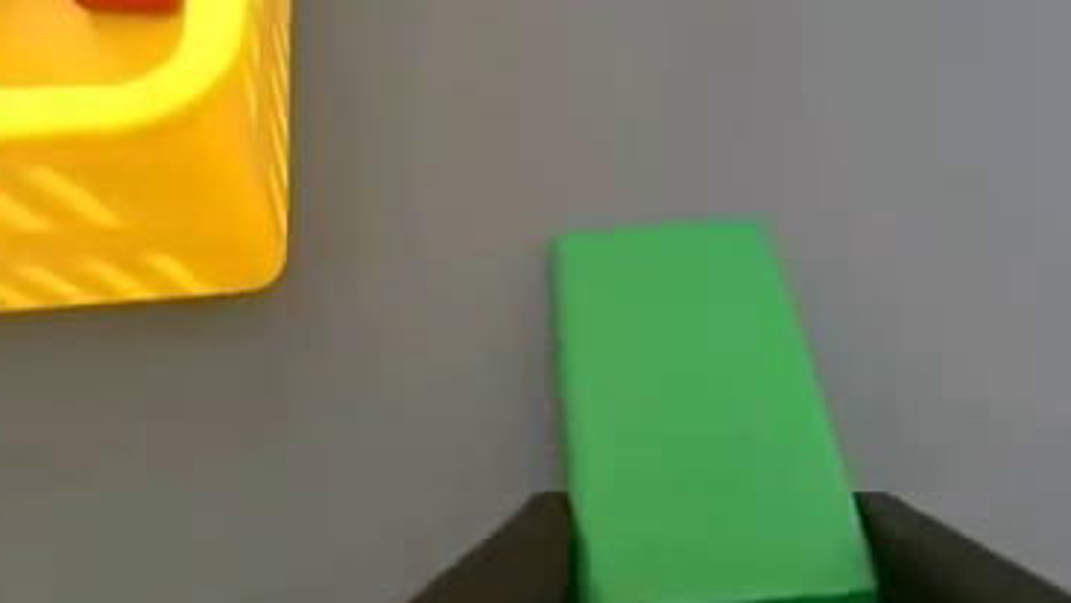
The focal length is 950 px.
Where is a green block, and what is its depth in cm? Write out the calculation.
Position in the image: (727, 578)
Endpoints: (569, 483), (843, 465)
Apparent size = √((843 − 569)² + (483 − 465)²) = 275 px
Actual size ≈ 2.9 cm
Depth = focal length × actual size ÷ apparent size = 950 × 2.9 ÷ 275 = 10.0 cm
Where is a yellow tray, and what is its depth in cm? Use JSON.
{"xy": [7, 153], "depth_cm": 7.6}
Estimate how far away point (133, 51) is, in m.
0.139
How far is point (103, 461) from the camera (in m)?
0.120
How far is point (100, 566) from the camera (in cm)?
11.5
